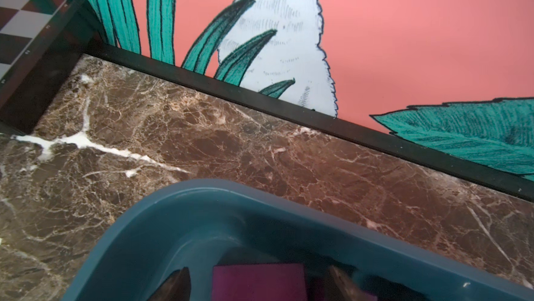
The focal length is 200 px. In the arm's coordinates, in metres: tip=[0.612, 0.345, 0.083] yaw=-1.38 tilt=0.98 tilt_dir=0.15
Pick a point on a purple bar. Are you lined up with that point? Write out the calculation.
Purple bar: at (257, 292)
Going straight down, the gripper lands at: (251, 282)
Offset right in the image ≈ 0.004 m
Offset up in the image ≈ -0.005 m
Image right, in the arm's axes = (cos(yaw), sin(yaw)) = (cos(-1.38), sin(-1.38)) = (0.190, -0.982)
Image up, in the arm's axes = (-sin(yaw), cos(yaw)) = (0.982, 0.190)
Move = offset right × image right + offset up × image up = 0.004 × (0.190, -0.982) + (-0.005) × (0.982, 0.190) = (-0.004, -0.005) m
Goal = tip + move = (0.612, 0.345) + (-0.004, -0.005) = (0.608, 0.340) m
Length of the move = √((-0.004)² + (-0.005)²) = 0.006 m
Lined up (within 0.02 m)? 0.006 < 0.02, so yes
